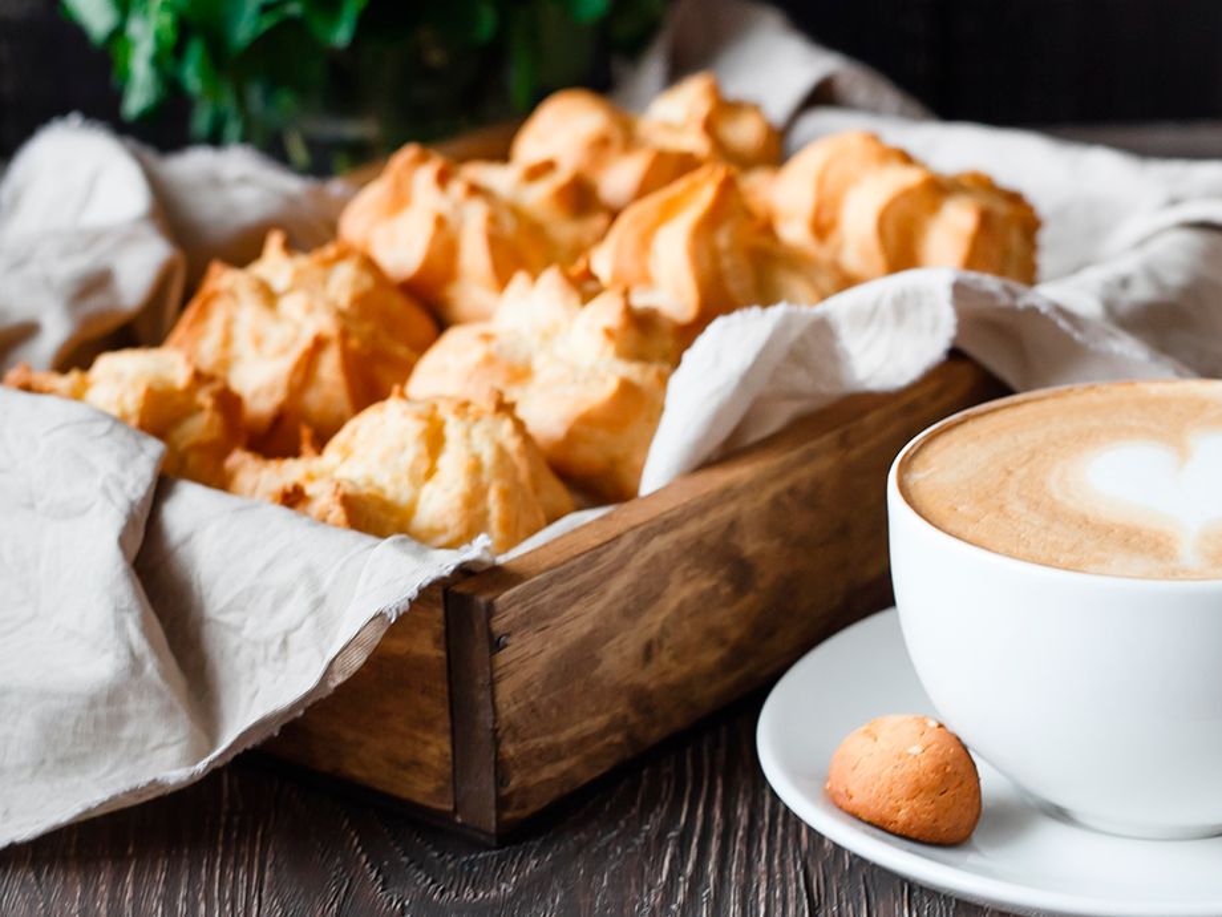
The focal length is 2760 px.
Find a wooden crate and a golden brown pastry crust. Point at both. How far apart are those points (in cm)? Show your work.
Wooden crate: pixel (628, 622), depth ≈ 56.7 cm
Golden brown pastry crust: pixel (420, 473), depth ≈ 58.4 cm
Difference in the image plane ≈ 5.5 cm
Depth difference = 58.4 − 56.7 = 1.7 cm
Straight-line distance = √(difference in the image plane² + depth difference²) = √(5.5² + 1.7²) = 5.8 cm
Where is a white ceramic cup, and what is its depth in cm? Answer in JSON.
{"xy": [1200, 673], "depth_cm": 49.4}
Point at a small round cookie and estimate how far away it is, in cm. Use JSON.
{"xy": [906, 779], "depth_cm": 51.8}
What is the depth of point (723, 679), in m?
0.600
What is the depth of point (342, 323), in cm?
65.7
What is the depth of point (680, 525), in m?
0.574
